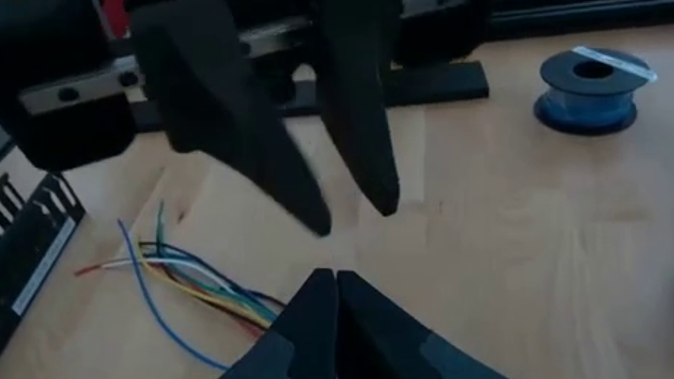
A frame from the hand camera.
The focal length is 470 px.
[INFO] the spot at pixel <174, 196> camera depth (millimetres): 372
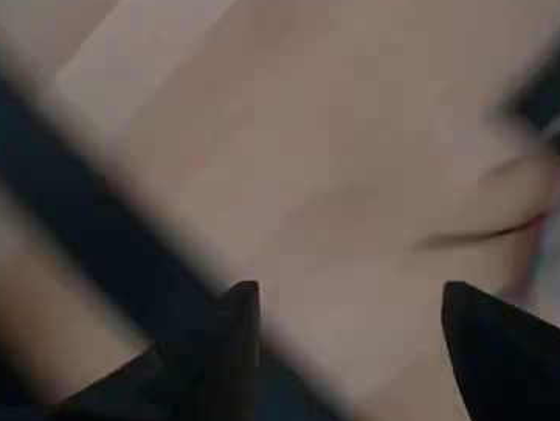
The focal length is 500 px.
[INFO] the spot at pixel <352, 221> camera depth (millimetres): 227
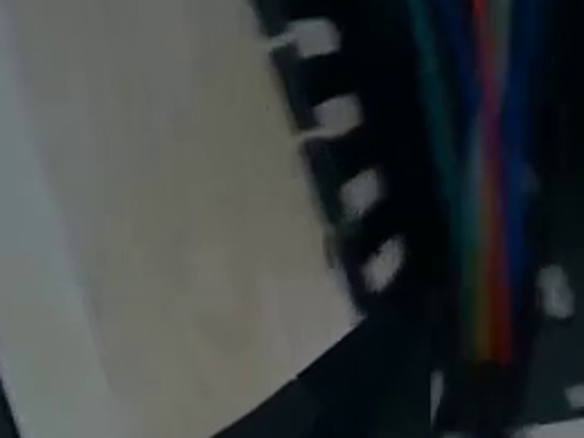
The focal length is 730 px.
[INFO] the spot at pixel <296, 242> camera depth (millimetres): 174
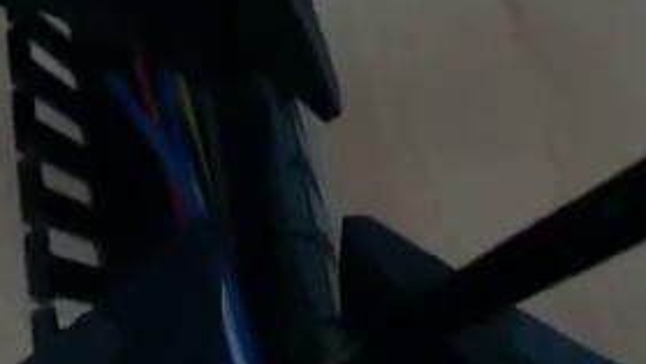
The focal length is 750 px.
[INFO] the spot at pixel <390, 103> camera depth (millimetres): 175
